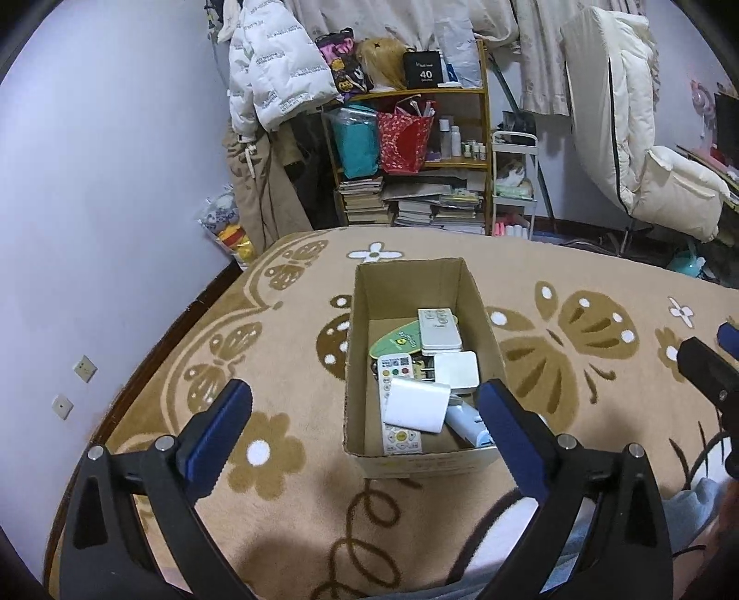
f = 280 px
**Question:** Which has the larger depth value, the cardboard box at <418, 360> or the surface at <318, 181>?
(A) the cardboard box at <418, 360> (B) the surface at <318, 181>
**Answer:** B

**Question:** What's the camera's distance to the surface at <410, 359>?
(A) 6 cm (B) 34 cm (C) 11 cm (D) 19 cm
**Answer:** B

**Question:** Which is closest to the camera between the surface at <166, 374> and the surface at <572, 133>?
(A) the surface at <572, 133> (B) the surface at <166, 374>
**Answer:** B

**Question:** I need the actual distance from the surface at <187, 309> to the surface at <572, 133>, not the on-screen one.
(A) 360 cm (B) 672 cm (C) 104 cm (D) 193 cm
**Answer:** D

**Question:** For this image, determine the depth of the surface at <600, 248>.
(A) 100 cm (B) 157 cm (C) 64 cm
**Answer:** A

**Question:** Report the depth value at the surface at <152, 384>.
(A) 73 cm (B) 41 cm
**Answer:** B

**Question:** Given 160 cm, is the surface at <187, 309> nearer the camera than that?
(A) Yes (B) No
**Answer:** A

